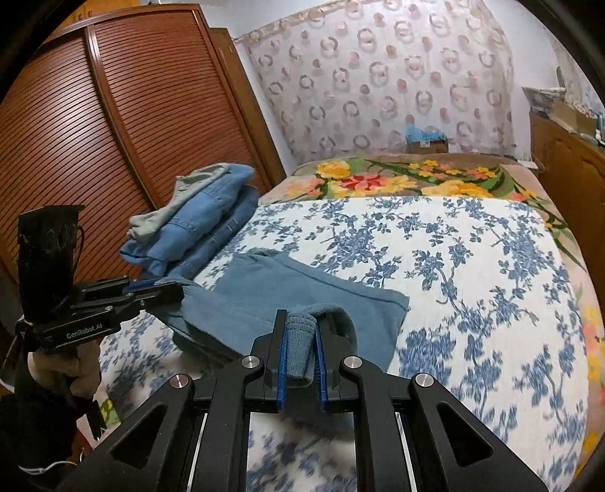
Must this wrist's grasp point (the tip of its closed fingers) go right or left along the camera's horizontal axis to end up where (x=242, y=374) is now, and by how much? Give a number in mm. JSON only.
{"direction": "left", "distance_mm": 20}

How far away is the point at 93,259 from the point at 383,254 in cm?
92.7

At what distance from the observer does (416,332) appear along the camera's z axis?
0.637 feet

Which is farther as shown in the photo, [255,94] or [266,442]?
[255,94]

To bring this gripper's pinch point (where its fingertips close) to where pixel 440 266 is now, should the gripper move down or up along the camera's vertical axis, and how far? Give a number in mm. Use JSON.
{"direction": "up", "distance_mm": 31}

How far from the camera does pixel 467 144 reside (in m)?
1.406

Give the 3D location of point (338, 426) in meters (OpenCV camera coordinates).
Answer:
(0.031, 0.130, 0.155)

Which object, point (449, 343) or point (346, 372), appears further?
point (449, 343)

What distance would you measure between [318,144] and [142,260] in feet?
6.904

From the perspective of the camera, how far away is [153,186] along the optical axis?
822 millimetres

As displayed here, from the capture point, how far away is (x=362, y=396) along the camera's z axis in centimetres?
6.1

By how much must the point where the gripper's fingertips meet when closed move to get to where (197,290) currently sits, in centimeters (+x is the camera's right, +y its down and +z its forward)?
(-8.2, -1.3, 5.2)

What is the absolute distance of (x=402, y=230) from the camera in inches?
12.32

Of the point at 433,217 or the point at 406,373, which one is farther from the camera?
the point at 433,217

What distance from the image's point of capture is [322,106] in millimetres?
1803

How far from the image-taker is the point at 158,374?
239 mm

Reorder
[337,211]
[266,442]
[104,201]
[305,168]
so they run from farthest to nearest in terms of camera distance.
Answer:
[305,168]
[104,201]
[337,211]
[266,442]

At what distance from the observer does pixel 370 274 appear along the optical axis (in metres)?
0.272

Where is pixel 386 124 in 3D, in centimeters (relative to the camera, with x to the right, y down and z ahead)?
(73.5, -114.7, 167.4)

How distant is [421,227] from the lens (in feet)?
0.994

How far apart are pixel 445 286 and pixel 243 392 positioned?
0.761 feet

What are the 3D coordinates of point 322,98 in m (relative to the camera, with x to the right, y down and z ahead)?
(0.207, -1.429, 1.749)

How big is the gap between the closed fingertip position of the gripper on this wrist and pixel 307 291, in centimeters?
14.7

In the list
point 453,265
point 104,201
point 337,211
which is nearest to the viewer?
point 453,265

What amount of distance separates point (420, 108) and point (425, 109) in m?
0.038

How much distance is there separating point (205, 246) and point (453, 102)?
79.40 inches

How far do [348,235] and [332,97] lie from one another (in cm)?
195.0
